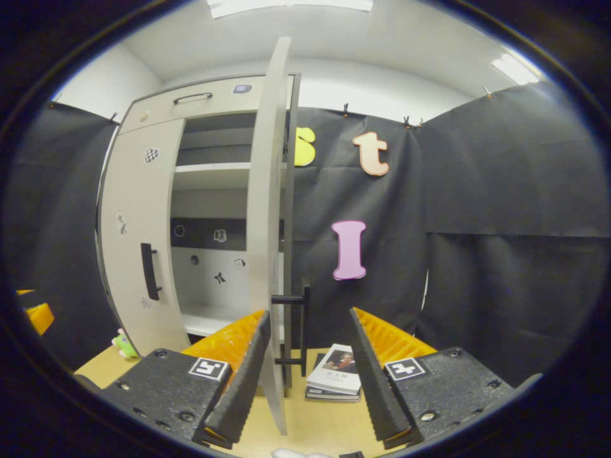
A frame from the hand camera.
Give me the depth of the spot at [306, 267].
36.3 inches.
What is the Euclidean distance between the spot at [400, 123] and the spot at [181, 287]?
57.3 inches.
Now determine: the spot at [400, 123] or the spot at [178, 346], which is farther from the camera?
The spot at [400, 123].
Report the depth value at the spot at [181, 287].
26.3 inches.
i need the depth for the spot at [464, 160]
25.5 inches.
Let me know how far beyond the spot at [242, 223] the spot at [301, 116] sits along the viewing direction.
9.7 inches.
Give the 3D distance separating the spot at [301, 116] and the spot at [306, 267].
34.5 inches.
